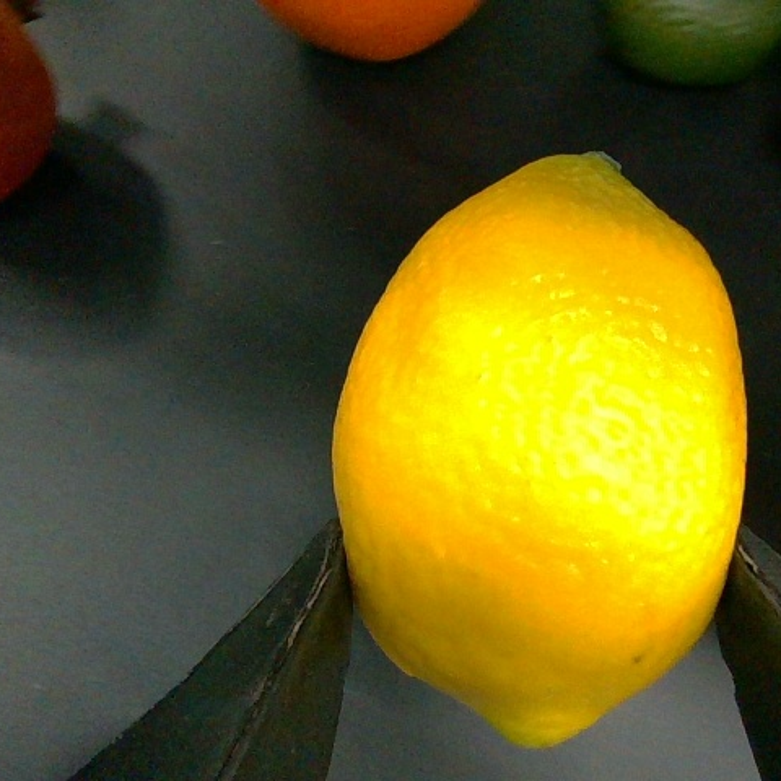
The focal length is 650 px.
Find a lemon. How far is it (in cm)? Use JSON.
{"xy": [542, 425], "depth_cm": 7.3}
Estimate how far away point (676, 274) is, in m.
0.09
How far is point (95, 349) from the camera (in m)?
0.22
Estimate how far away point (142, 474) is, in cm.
20.5
